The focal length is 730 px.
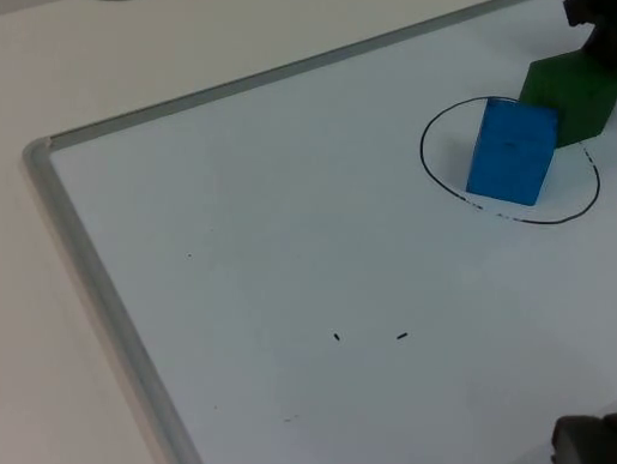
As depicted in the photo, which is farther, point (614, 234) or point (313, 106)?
point (313, 106)

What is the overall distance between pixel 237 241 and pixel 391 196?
0.388 ft

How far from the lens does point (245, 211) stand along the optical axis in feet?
1.709

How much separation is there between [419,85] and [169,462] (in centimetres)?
37.9

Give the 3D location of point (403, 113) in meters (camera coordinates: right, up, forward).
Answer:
(0.077, 0.096, 0.600)

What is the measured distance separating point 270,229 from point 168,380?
0.438 ft

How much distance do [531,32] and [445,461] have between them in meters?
0.439

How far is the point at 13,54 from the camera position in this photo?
64.3 cm

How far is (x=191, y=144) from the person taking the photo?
22.38 inches

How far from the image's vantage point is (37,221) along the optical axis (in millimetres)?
510

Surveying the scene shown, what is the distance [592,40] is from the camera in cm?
54.4

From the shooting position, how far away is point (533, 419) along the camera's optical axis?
0.416 m

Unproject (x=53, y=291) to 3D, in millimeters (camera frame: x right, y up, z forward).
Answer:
(-162, -38, 469)

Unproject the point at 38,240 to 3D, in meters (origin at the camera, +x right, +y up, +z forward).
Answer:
(-0.181, -0.006, 0.498)

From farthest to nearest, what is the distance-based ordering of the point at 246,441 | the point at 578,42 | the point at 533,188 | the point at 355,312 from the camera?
the point at 578,42 > the point at 533,188 > the point at 355,312 > the point at 246,441

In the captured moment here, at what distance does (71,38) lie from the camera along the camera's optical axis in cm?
66.1

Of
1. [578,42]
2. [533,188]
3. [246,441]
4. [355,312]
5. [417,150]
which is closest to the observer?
[246,441]

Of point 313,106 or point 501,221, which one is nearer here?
point 501,221

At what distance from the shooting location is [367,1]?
0.718 meters

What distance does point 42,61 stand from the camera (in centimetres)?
63.7

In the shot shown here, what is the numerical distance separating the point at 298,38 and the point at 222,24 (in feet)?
0.239

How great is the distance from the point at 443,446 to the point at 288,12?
0.450 metres

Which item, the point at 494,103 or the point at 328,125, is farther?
the point at 328,125
